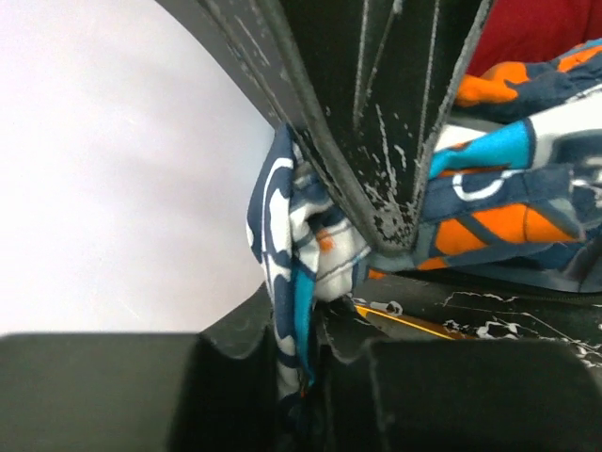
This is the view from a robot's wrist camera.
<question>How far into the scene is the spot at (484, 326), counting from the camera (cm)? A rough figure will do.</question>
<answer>40</answer>
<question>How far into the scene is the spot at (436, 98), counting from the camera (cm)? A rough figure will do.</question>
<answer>9</answer>
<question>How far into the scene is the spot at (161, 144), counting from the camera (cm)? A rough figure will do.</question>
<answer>43</answer>
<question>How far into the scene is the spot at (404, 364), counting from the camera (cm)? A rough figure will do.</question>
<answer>3</answer>
